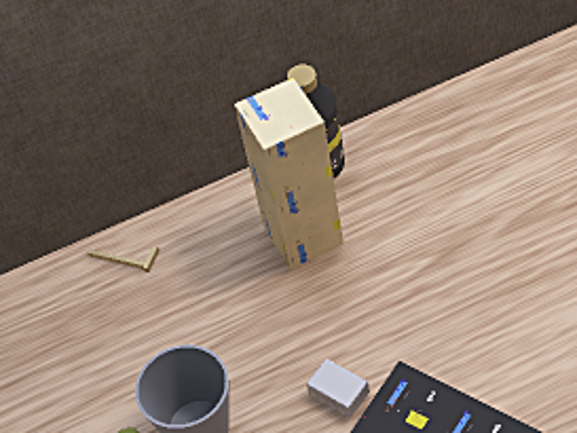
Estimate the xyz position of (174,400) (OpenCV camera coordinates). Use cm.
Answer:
(-11.3, 18.4, 138.0)

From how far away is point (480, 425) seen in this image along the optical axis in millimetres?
1326

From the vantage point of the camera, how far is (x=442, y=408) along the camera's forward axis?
1342 millimetres

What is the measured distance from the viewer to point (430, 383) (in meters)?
1.360

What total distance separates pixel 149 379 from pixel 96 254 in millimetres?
224

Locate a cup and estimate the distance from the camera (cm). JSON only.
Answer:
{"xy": [187, 398], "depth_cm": 138.8}

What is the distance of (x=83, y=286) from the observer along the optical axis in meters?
1.500

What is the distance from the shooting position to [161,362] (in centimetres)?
133.9

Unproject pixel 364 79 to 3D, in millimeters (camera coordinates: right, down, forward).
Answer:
(116, -209, 2072)

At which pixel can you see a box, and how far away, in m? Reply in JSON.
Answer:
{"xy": [290, 172], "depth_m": 1.352}

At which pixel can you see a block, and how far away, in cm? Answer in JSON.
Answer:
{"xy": [339, 387], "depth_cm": 136.0}

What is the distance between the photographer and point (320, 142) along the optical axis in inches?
52.73

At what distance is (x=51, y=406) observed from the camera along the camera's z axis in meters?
1.418

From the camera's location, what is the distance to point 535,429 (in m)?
1.315
